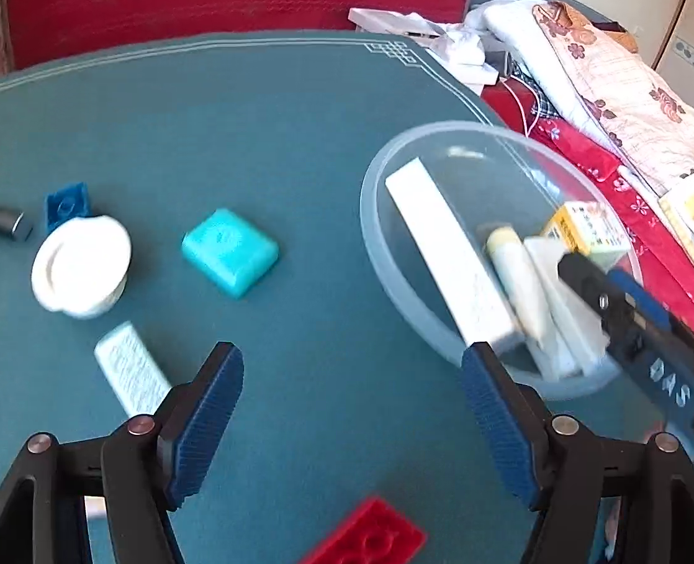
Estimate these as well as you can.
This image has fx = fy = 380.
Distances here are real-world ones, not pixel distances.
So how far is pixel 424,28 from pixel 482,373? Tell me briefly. It's about 120.7 centimetres.
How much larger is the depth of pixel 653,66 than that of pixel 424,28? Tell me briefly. 139.0 centimetres, approximately.
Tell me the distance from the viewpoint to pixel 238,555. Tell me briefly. Estimated at 13.6 centimetres.
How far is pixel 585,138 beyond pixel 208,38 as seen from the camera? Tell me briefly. Pixel 585,138 sits 71.0 centimetres further back.
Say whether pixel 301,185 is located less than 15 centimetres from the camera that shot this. no
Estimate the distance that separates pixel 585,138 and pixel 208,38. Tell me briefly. They're about 128.4 centimetres apart.
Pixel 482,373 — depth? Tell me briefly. Pixel 482,373 sits about 9.9 centimetres away.
